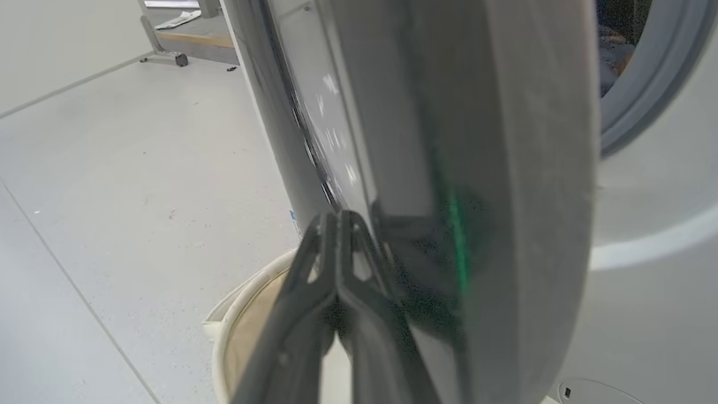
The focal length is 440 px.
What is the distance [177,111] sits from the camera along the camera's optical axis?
1.383 m

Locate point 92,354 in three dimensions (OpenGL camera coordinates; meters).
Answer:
(-0.415, -0.238, -0.675)

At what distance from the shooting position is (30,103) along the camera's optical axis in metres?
1.565

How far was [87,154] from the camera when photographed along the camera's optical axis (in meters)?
1.258

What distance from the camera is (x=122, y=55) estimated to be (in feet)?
5.711

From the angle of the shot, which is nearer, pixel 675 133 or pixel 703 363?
pixel 675 133

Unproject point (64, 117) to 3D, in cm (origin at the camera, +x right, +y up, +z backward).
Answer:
(-110.1, 31.5, -154.3)

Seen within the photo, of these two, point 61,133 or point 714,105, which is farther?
point 61,133

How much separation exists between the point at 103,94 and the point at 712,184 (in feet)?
6.274

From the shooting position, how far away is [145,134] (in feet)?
4.250

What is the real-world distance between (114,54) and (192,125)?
0.780m

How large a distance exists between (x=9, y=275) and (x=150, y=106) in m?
0.768

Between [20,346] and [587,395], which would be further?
[20,346]

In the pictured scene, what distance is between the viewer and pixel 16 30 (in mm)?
1462

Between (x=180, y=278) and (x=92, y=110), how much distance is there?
1099 millimetres

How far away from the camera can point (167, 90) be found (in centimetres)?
156.4

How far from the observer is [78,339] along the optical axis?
0.701 meters
